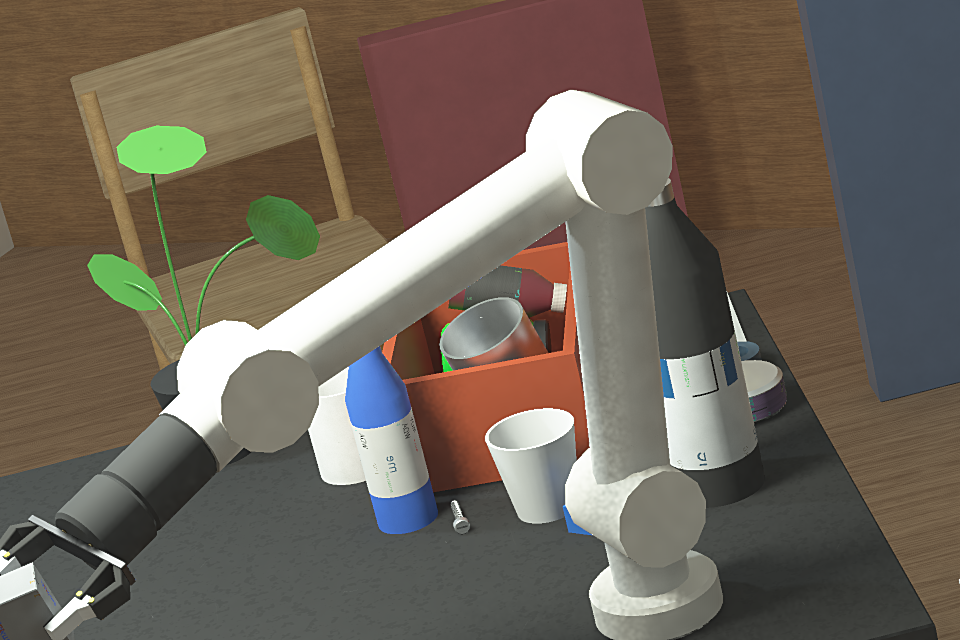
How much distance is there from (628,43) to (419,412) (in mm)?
2625

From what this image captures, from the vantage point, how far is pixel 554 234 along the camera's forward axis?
543.2cm

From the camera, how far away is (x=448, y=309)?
3.050m

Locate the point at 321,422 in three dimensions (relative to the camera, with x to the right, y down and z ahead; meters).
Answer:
(-0.159, 0.103, 2.860)

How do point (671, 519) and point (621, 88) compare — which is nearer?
point (671, 519)

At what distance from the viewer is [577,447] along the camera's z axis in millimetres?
2785

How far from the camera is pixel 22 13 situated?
6.454 m

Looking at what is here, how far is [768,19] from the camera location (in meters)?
5.597

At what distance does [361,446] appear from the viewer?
2727mm

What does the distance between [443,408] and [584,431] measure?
14.0 centimetres

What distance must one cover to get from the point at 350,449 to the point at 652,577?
51.5cm

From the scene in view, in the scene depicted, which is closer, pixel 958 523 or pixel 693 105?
pixel 958 523

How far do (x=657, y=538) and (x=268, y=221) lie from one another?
2.251ft

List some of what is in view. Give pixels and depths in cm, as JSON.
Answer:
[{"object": "bottle", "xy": [389, 445], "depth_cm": 271.5}, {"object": "cup", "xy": [535, 461], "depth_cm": 266.7}]

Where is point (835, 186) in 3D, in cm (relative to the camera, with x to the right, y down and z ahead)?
(60.5, -22.7, 483.6)

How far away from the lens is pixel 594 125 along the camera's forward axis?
2.293m

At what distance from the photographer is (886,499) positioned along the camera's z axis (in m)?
4.615

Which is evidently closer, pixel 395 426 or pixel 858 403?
pixel 395 426
